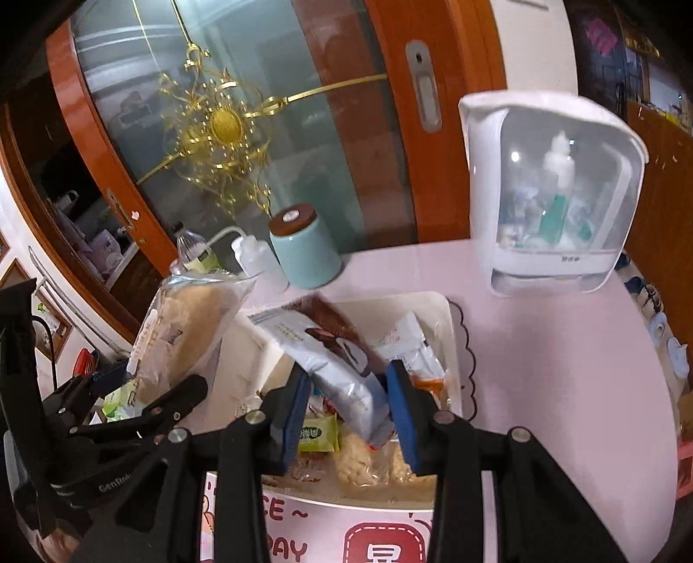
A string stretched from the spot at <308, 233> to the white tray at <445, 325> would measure 0.259 meters.
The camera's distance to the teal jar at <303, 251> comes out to 0.440 meters.
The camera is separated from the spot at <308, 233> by 0.424 meters.
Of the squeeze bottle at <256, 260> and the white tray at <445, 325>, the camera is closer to the white tray.
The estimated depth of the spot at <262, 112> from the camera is 0.363 meters.
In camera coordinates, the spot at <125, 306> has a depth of 1.045 meters.
